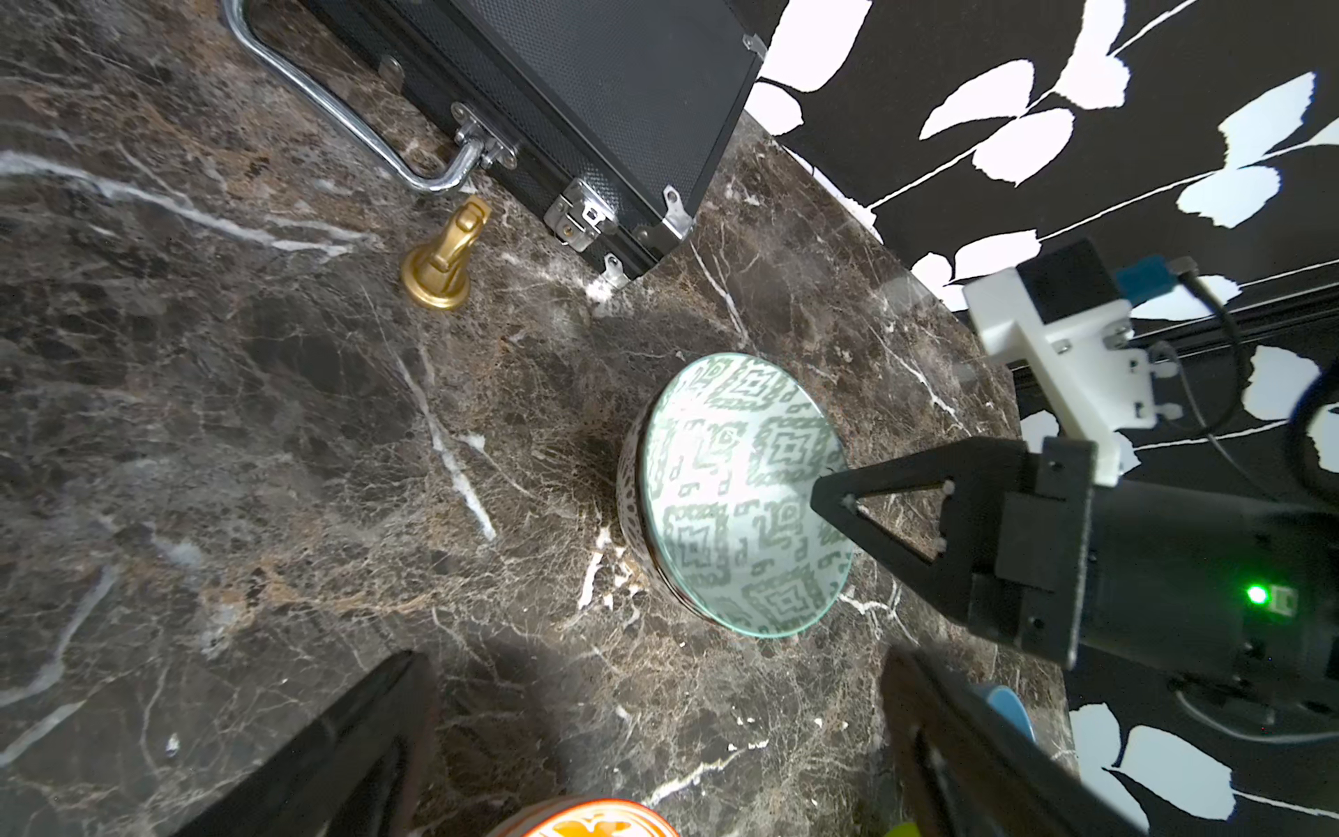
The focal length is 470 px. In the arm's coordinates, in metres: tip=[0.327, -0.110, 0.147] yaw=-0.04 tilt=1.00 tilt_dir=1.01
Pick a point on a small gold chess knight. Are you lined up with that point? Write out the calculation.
Small gold chess knight: pixel (434, 277)
Going straight down, the gripper lands at: (461, 629)
Error right in the picture ≈ -0.037 m
Error up in the picture ≈ 0.129 m
Picture right, in the arm's axes = (cos(yaw), sin(yaw)) = (cos(-0.04), sin(-0.04)) = (0.999, -0.040)
Picture up, in the arm's axes = (-sin(yaw), cos(yaw)) = (0.040, 0.999)
Move = error right × picture right + error up × picture up = -0.037 × (0.999, -0.040) + 0.129 × (0.040, 0.999) = (-0.032, 0.130) m
Target = tip + move = (0.327, -0.110) + (-0.032, 0.130) = (0.295, 0.020) m
Length of the move = √((-0.032)² + 0.130²) = 0.134 m
Lined up (within 0.02 m)? 0.134 ≥ 0.02, so no
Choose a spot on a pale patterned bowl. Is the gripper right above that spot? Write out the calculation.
Pale patterned bowl: pixel (732, 443)
Going straight down, the gripper lands at: (461, 629)
Error right in the picture ≈ 0.115 m
Error up in the picture ≈ 0.084 m
Picture right, in the arm's axes = (cos(yaw), sin(yaw)) = (cos(-0.04), sin(-0.04)) = (0.999, -0.040)
Picture up, in the arm's axes = (-sin(yaw), cos(yaw)) = (0.040, 0.999)
Move = error right × picture right + error up × picture up = 0.115 × (0.999, -0.040) + 0.084 × (0.040, 0.999) = (0.118, 0.079) m
Target = tip + move = (0.327, -0.110) + (0.118, 0.079) = (0.445, -0.031) m
Length of the move = √(0.118² + 0.079²) = 0.142 m
Lined up (within 0.02 m)? 0.142 ≥ 0.02, so no
